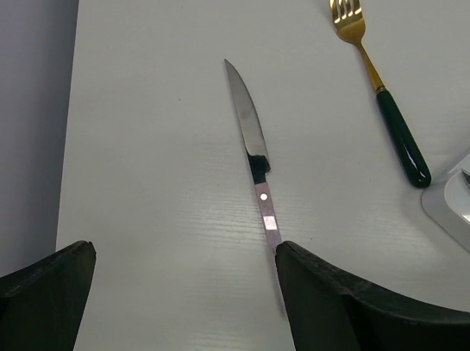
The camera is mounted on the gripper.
Q: Is the gripper's left side, from the camera's view, the side facing the green handle?
A: No
Q: To extend this photo's scene beyond the green handle, continuing away from the gripper, should I add canvas on the right or left edge?
A: Right
